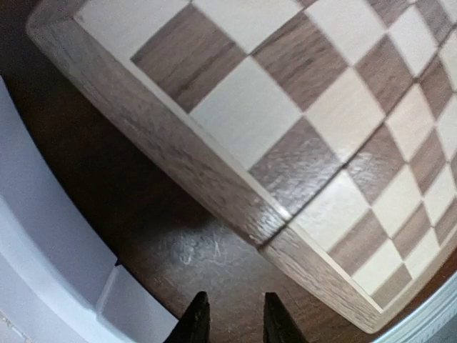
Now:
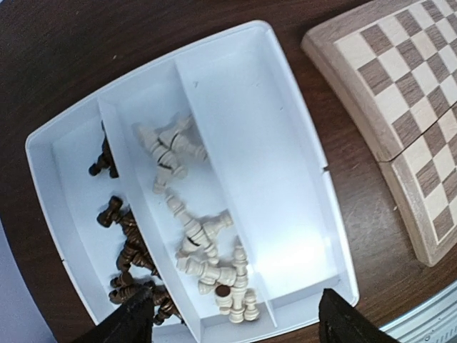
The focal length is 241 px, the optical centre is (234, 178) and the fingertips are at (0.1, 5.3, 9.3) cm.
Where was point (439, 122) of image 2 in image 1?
[390, 123]
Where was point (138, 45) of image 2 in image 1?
out of view
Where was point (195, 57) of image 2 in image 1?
out of view
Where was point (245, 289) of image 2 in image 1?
out of view
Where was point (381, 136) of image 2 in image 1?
[225, 206]
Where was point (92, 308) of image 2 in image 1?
out of view
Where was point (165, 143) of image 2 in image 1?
out of view
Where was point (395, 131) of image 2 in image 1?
[264, 184]
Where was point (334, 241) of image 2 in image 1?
out of view
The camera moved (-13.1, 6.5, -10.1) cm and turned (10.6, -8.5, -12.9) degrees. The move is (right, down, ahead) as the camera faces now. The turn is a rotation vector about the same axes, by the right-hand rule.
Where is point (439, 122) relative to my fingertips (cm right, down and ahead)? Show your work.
In image 1: (390, 123)
Lens distortion: too large to triangulate
Depth by eye: about 18.5 cm
Right of the camera: about 21.5 cm
Down from the camera: about -5.9 cm
Offset = (right, down, depth) - fingertips = (21.5, -5.9, 18.5) - (0.1, 5.3, 9.3) = (21.4, -11.2, 9.2) cm
Between the fingers? no
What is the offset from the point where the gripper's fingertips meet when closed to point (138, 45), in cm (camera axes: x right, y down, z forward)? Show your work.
In image 1: out of view, so can't triangulate
Depth by eye: about 21.6 cm
Right of the camera: about -10.2 cm
Down from the camera: about -14.1 cm
Offset = (right, down, depth) - fingertips = (-10.2, -14.1, 21.6) - (0.1, 5.3, 9.3) = (-10.3, -19.4, 12.3) cm
Between the fingers? no
